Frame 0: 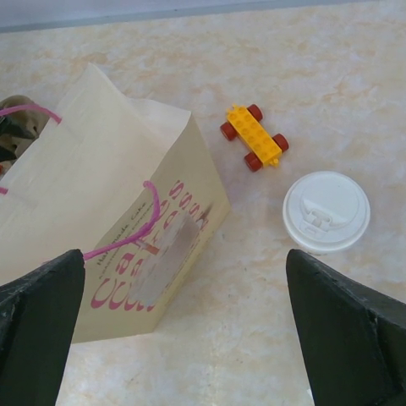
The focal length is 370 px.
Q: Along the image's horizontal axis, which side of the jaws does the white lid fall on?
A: right
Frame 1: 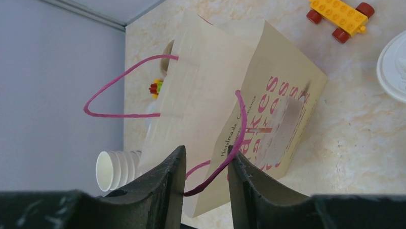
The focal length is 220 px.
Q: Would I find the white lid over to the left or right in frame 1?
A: right
